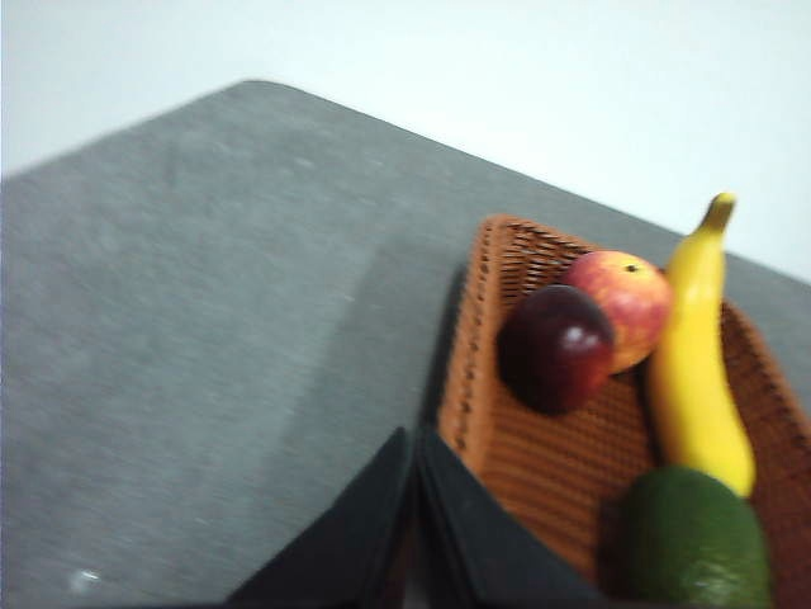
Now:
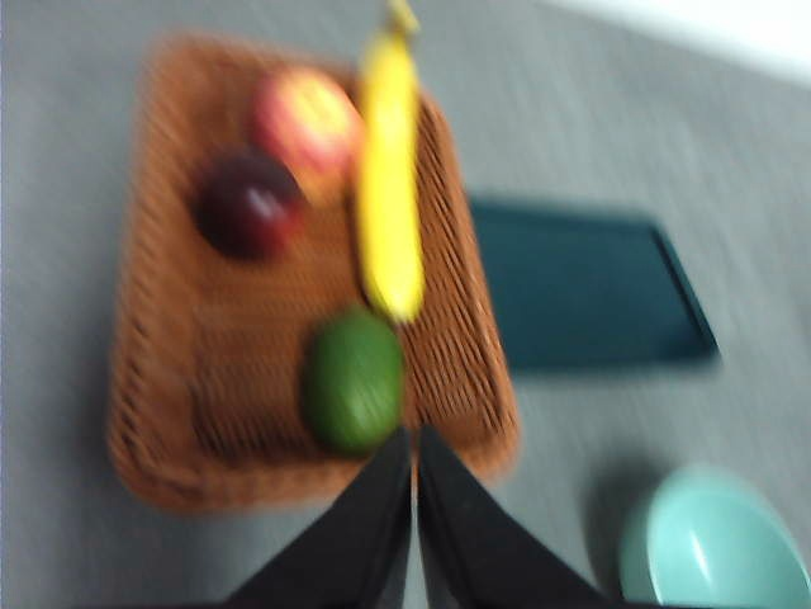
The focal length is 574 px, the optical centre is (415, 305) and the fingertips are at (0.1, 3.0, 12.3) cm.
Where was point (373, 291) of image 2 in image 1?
[690, 464]
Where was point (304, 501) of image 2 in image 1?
out of view
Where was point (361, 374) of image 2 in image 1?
[709, 537]
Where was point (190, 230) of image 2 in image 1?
[493, 369]
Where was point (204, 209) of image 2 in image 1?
[507, 352]
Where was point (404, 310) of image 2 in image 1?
[738, 488]
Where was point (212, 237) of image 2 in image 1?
[510, 380]
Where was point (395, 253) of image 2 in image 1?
[718, 427]
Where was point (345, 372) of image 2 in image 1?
[679, 533]
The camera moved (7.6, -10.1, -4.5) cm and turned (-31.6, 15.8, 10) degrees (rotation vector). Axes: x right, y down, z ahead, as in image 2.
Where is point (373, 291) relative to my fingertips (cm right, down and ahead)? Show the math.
In image 1: (690, 464)
Lens distortion: small
Without the rotation = (690, 464) rotated by (31.6, -15.8, -10) degrees = (509, 105)
Disparity in y = 105 − 291 = -186 px
Pixels from centre = 105 − 305 = -200 px
Depth = (focal length × move down − pixels from centre × move ahead) / disparity = (574 × (-10.1) − (-200) × (-4.5)) / (-186) = (-5797.4 − 900) / (-186) = -6697.4 / (-186) = 36.0 cm
Right of the camera = (x − centre x) × depth / focal length = (373 − 415) × 36.0 / 574 = -2.6 cm
Down from the camera = (y − centre y) × depth / focal length = (291 − 305) × 36.0 / 574 = -0.9 cm
Offset = (right, down, depth) − fingertips = (-2.6, -0.9, 36.0) − (0.1, 3.0, 12.3) = (-2.7, -3.9, 23.7) cm
Between the fingers? no
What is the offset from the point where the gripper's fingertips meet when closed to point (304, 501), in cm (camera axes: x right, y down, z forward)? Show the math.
In image 1: out of view, so can't triangulate
Depth ≈ 26.2 cm
Right of the camera = (x − centre x) × depth / focal length = (304 − 415) × 26.2 / 574 = -5.1 cm
Down from the camera = (y − centre y) × depth / focal length = (501 − 305) × 26.2 / 574 = 8.9 cm
Offset = (right, down, depth) − fingertips = (-5.1, 8.9, 26.2) − (0.1, 3.0, 12.3) = (-5.2, 5.9, 13.9) cm
Between the fingers? no
